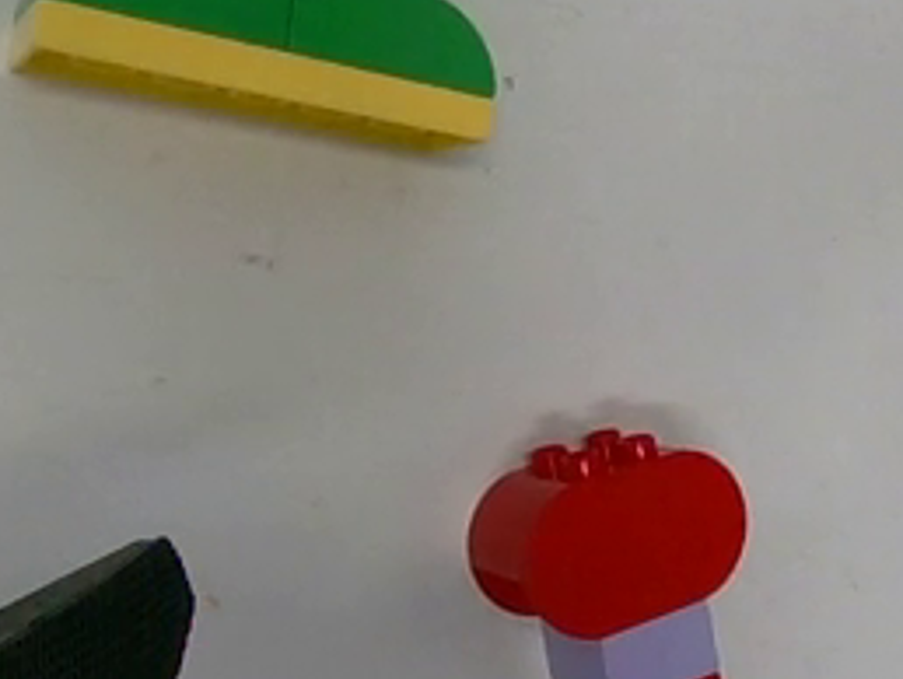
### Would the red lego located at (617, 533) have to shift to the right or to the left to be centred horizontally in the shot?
left

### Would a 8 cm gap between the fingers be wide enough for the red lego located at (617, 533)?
yes

